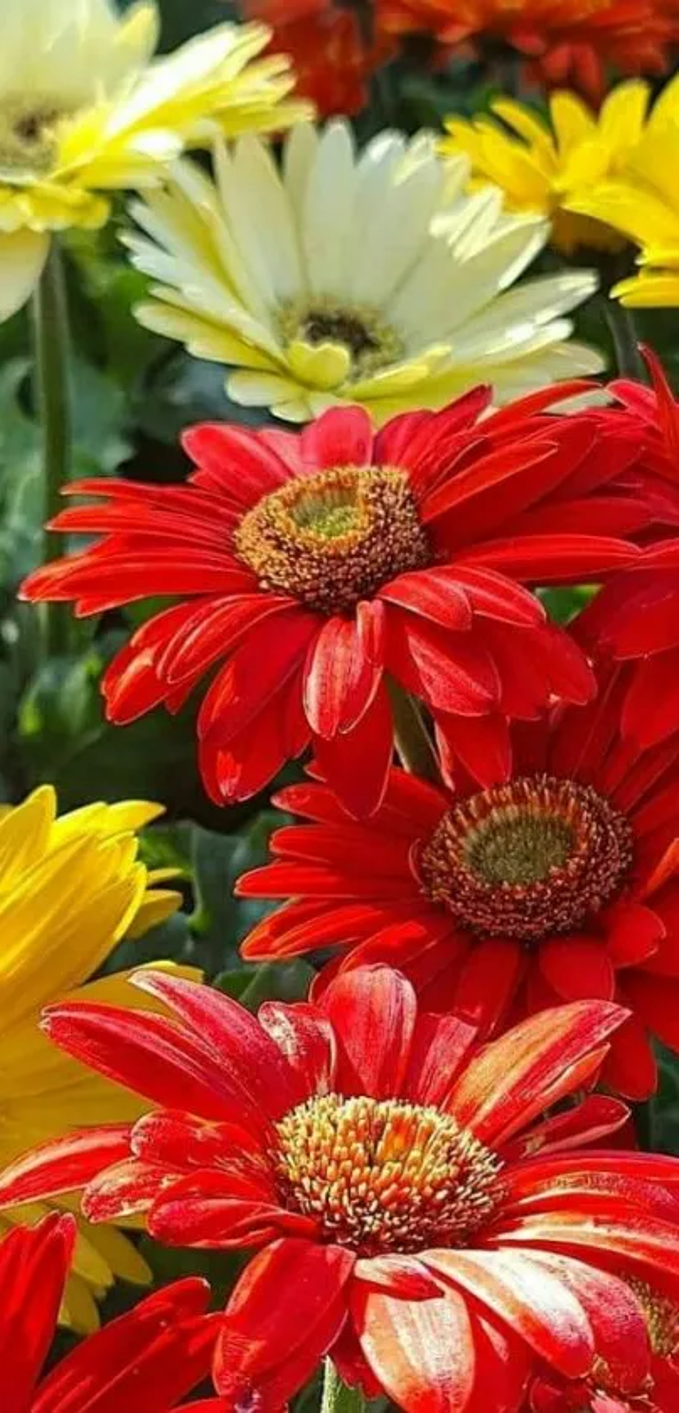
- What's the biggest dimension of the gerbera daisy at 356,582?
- That's around 99 mm.
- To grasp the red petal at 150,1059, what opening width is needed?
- roughly 11 mm
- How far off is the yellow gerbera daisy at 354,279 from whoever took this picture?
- Around 785 mm.
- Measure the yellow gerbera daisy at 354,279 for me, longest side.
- Around 101 mm long.
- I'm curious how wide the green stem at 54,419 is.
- Best guess: 6 mm.
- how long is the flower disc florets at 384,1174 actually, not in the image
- It's 30 mm long.
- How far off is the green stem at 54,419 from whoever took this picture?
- Depth: 777 mm.
